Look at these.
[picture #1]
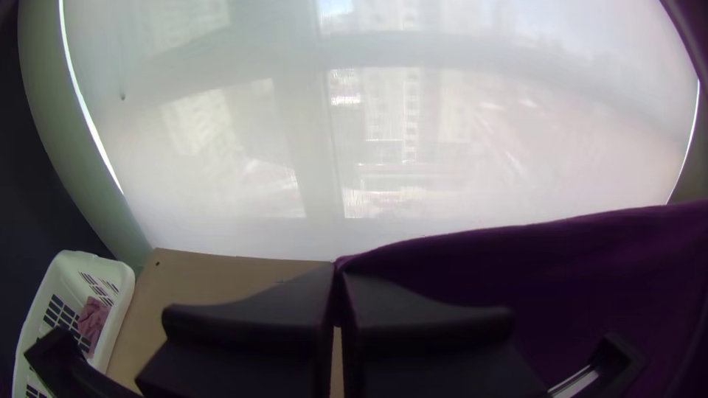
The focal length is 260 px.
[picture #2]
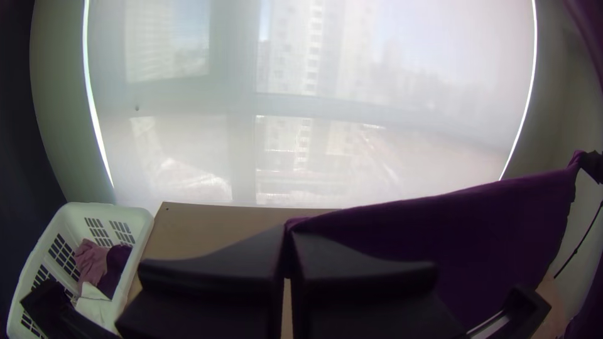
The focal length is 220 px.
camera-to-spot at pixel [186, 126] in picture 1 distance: 39.8 centimetres
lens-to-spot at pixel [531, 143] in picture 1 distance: 33.8 centimetres
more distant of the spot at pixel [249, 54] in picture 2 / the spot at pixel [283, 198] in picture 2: the spot at pixel [283, 198] in picture 2
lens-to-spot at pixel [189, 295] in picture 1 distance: 22.9 centimetres
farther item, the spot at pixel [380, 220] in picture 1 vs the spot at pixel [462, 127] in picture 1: the spot at pixel [380, 220] in picture 1
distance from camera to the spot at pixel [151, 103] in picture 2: 54.3 centimetres
